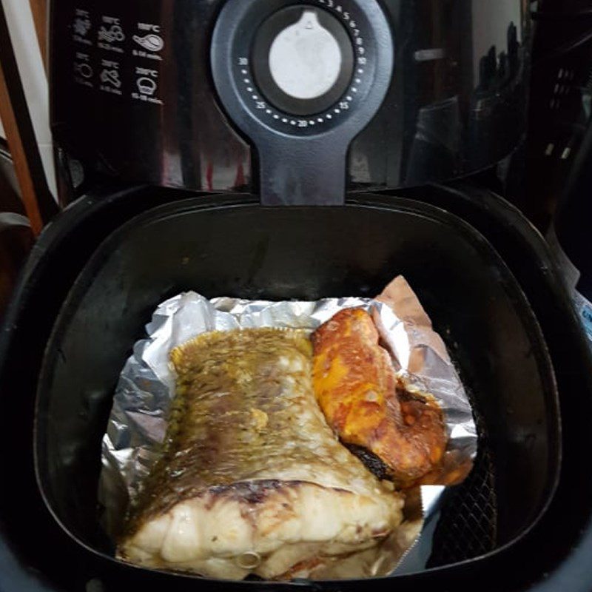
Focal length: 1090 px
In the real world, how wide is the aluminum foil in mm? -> 159 millimeters
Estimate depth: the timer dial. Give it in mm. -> 409 millimeters
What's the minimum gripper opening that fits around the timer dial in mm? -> 41 millimeters
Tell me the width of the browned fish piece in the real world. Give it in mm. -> 36 millimeters
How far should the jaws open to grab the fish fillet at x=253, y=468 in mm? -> 98 millimeters
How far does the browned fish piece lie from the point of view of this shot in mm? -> 470 millimeters
